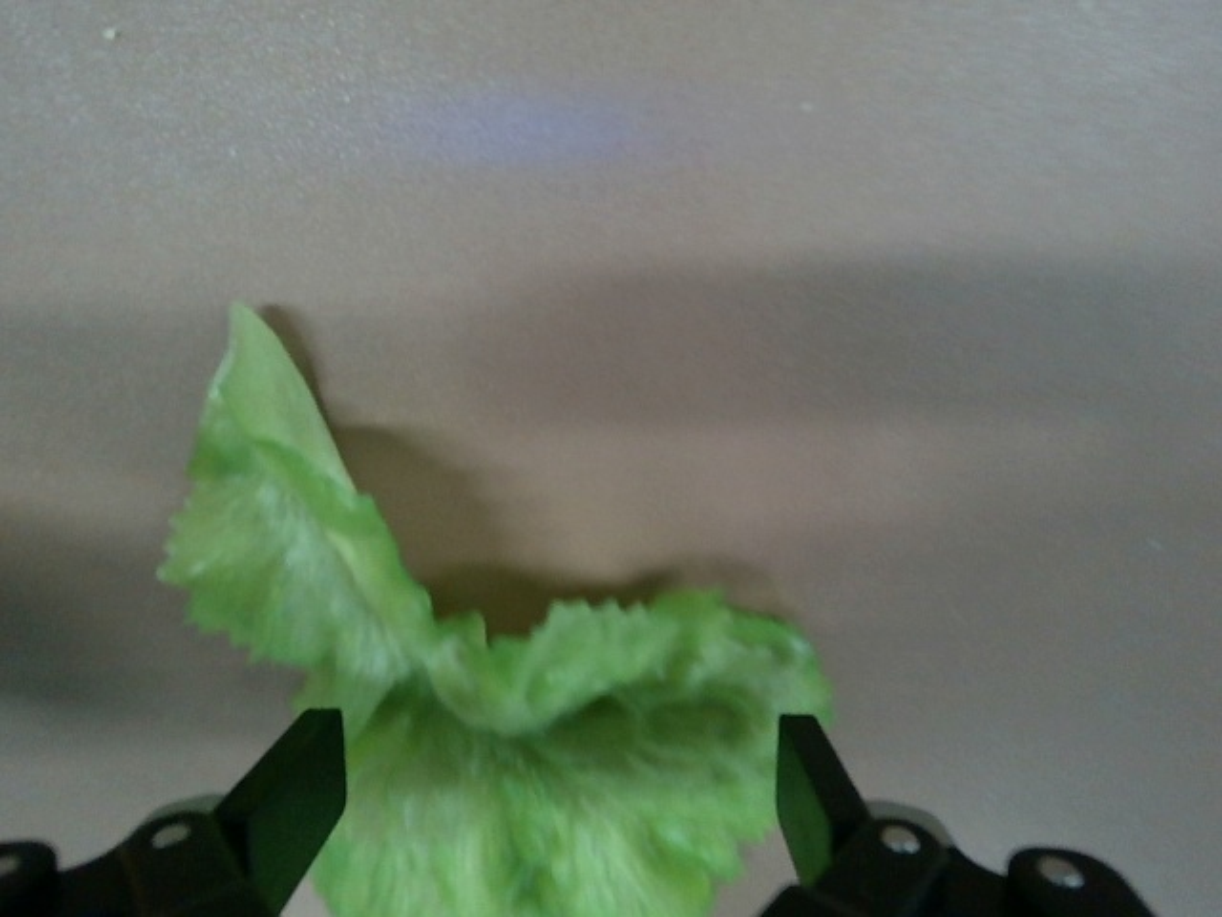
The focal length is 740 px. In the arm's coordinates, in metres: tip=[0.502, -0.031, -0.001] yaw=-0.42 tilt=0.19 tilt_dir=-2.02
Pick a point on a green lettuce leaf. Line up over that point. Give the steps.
Green lettuce leaf: at (575, 768)
Where the gripper would land: (567, 731)
Offset right in the image ≈ 0.001 m
Offset up in the image ≈ -0.008 m
Image right, in the arm's axes = (cos(yaw), sin(yaw)) = (cos(-0.42), sin(-0.42)) = (0.913, -0.408)
Image up, in the arm's axes = (-sin(yaw), cos(yaw)) = (0.408, 0.913)
Move = offset right × image right + offset up × image up = 0.001 × (0.913, -0.408) + (-0.008) × (0.408, 0.913) = (-0.002, -0.008) m
New position = tip + move = (0.502, -0.031) + (-0.002, -0.008) = (0.500, -0.039) m
Distance to move = √((-0.002)² + (-0.008)²) = 0.008 m
Lined up before the move (within 0.02 m)? 0.008 < 0.02, so yes
